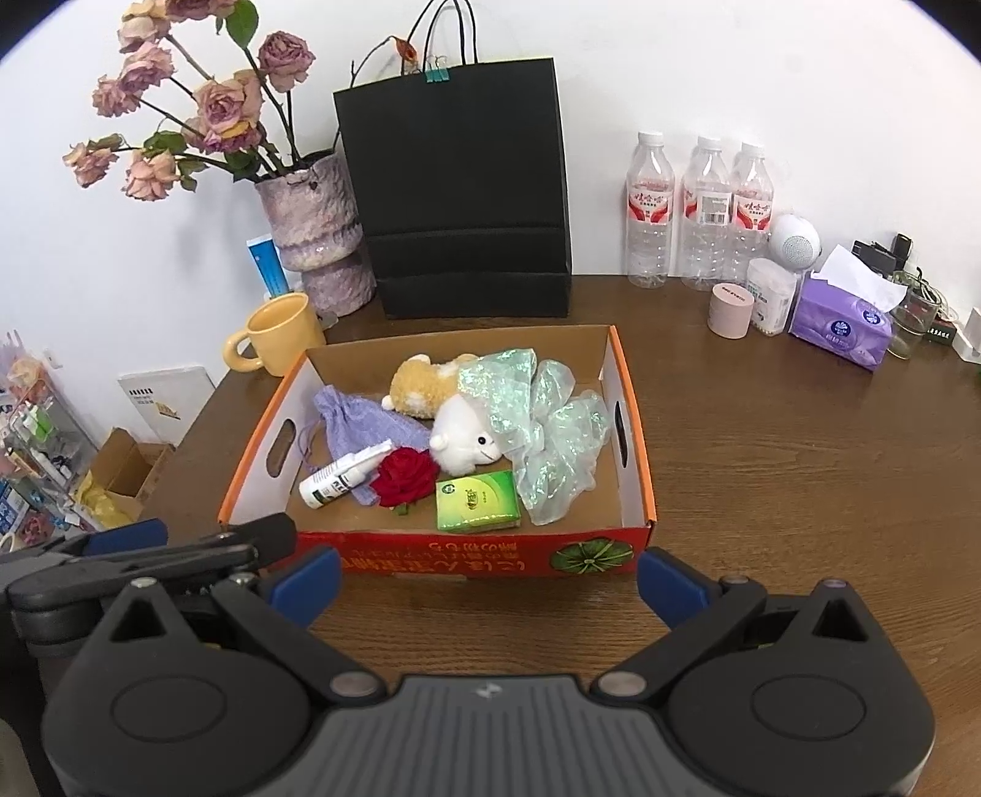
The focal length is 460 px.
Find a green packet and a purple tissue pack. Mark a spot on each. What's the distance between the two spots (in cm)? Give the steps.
Green packet: pixel (477, 502), depth ~ 36.3 cm
Purple tissue pack: pixel (840, 327), depth ~ 43.0 cm
Offset across the image ~ 48.5 cm
Depth offset = 43.0 - 36.3 = 6.7 cm
Straight-line distance = sqrt(offset across the image**2 + depth offset**2) = sqrt(48.5**2 + 6.7**2) = 49.0 cm
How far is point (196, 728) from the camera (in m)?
0.039
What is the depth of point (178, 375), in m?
0.960
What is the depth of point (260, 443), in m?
0.384
